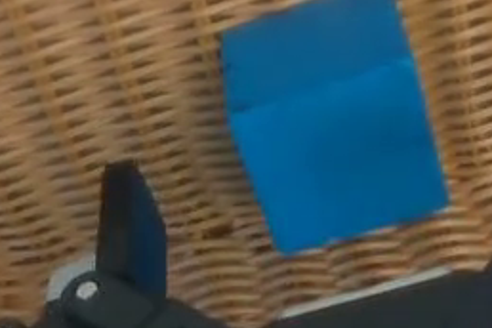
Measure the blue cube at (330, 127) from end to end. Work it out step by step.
Real size: about 6.8 cm
Endpoints: (296, 5), (361, 233)
Apparent size = sqrt((361 - 296)^2 + (233 - 5)^2) = 237 px
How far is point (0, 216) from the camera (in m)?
0.38
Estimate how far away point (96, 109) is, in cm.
35.5
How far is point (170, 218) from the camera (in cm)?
37.9
